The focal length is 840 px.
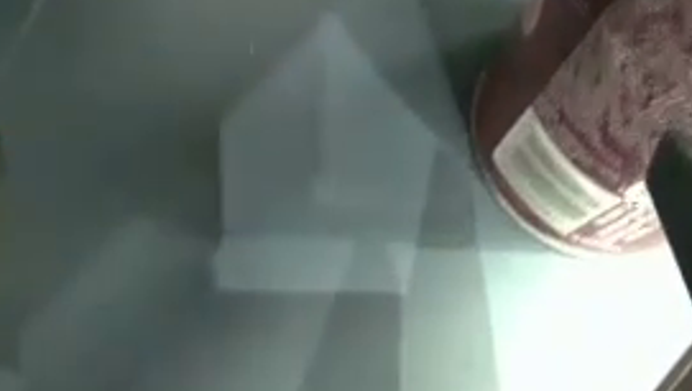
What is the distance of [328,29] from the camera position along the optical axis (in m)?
0.220

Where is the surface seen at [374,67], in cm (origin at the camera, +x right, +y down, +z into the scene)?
(0.7, -3.2, 21.8)

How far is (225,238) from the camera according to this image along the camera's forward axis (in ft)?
0.665

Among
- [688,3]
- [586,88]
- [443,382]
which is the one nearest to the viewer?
[688,3]

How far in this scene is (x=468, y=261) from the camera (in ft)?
0.676

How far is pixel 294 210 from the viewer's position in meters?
0.206

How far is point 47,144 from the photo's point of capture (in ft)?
0.675

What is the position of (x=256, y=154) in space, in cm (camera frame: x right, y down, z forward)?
(-2.2, -1.0, 20.9)

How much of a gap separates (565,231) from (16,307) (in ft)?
0.424

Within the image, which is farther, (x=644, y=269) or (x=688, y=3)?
(x=644, y=269)

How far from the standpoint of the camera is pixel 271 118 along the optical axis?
0.212 m

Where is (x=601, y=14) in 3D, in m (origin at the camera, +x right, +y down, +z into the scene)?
(0.040, -0.028, 0.138)

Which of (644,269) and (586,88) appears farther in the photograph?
(644,269)

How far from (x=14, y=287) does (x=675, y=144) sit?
148 mm

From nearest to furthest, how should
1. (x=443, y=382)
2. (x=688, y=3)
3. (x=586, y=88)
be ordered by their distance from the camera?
(x=688, y=3) → (x=586, y=88) → (x=443, y=382)

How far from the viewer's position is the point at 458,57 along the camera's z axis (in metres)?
0.221

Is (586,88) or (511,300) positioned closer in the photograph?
(586,88)

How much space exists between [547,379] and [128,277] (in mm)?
101

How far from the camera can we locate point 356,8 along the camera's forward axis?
22.3 cm

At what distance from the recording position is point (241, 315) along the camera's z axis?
0.650ft

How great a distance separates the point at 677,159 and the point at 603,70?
0.029 m

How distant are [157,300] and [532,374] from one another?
3.51 inches
